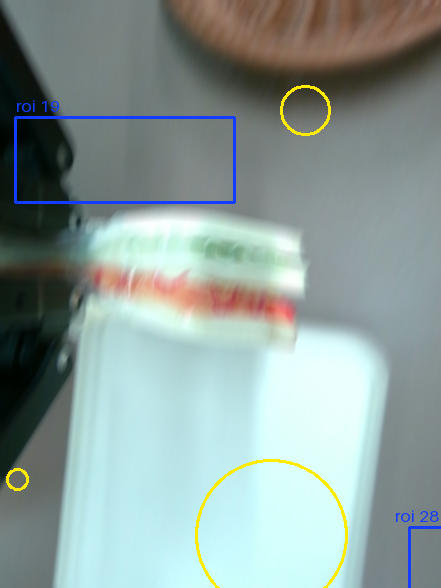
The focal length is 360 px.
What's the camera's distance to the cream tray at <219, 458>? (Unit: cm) 31.0 centimeters
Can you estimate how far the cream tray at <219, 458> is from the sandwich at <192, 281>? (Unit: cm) 24.6 centimeters
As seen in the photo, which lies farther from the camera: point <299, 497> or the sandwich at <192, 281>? point <299, 497>
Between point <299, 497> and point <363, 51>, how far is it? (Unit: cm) 32.9 centimeters
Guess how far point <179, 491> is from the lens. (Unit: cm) 32.1 centimeters
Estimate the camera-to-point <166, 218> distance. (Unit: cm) 11.4 centimeters
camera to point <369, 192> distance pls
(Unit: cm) 27.7 centimeters
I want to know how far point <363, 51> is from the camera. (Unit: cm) 22.4 centimeters
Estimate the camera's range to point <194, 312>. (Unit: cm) 11.3 centimeters
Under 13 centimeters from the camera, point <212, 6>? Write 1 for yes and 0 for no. 0
